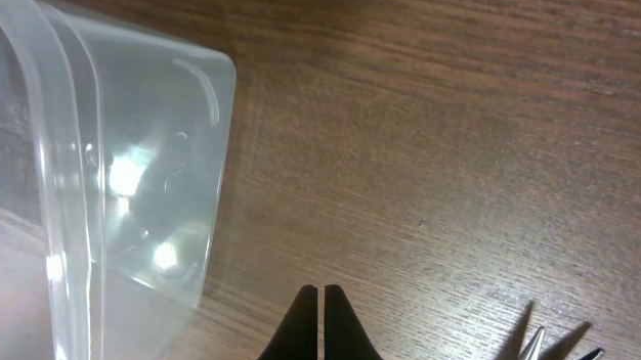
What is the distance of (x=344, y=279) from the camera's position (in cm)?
18.1

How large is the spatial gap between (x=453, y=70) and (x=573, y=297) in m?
0.116

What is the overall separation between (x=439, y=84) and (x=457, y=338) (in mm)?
129

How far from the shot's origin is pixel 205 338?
0.745 feet

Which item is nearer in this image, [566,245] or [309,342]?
[309,342]

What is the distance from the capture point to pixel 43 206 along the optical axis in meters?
0.234

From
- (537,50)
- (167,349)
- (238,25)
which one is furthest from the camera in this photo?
(167,349)

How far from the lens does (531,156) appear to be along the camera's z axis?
138mm

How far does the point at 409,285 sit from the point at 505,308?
0.046 m

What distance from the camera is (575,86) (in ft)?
0.414

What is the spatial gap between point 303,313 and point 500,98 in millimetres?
116

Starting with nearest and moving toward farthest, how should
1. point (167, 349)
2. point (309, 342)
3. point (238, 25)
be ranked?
point (309, 342)
point (238, 25)
point (167, 349)

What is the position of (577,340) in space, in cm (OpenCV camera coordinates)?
(12.0, 7.5, 15.5)

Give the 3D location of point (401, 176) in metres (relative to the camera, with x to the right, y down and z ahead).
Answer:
(0.038, -0.002, 0.155)

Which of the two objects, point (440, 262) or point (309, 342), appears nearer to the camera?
point (309, 342)

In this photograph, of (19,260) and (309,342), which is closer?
(309,342)

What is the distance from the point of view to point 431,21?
0.133 m

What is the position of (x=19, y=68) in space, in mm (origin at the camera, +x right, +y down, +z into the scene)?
(-185, -69, 200)

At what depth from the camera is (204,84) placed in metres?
0.165

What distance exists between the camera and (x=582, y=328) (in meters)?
0.153

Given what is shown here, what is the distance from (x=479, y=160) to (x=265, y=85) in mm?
103

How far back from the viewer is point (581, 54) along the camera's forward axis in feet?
0.403

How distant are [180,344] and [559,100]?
26.8 cm
